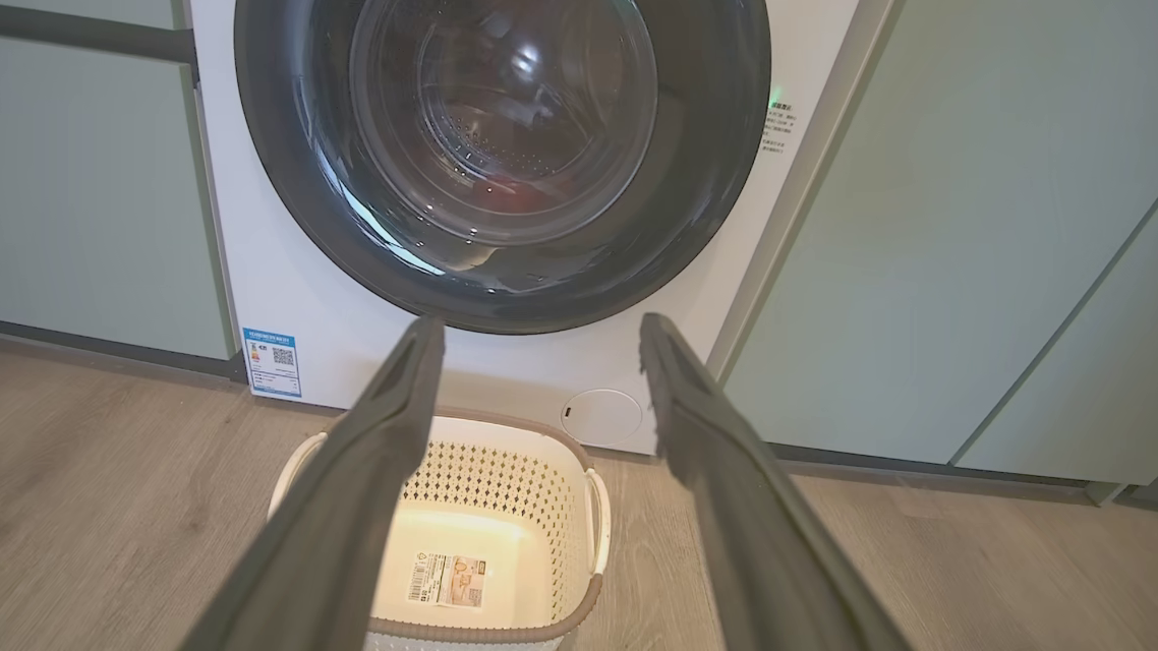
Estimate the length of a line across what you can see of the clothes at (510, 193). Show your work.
Physical span: about 10.2 cm
Edges: (473, 193), (562, 193)
Span in pixels = 562 - 473 = 89 px
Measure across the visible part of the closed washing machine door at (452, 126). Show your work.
Physical span: about 49.4 cm
Edges: (249, 126), (762, 126)
Span in pixels = 762 - 249 = 513 px
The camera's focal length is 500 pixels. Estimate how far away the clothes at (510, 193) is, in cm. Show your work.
Depth = focal length * physical span / span in pixels = 500 * 10.2 / 89 = 57.3 cm
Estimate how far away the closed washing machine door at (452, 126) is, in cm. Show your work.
Depth = focal length * physical span / span in pixels = 500 * 49.4 / 513 = 48.1 cm
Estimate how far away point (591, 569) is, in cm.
45.3
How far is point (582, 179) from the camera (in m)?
0.54
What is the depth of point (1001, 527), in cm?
78.6
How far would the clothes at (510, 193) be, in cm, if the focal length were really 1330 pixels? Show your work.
Depth = focal length * physical span / span in pixels = 1330 * 10.2 / 89 = 152.4 cm
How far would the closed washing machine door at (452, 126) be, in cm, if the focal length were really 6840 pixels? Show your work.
Depth = focal length * physical span / span in pixels = 6840 * 49.4 / 513 = 658.7 cm
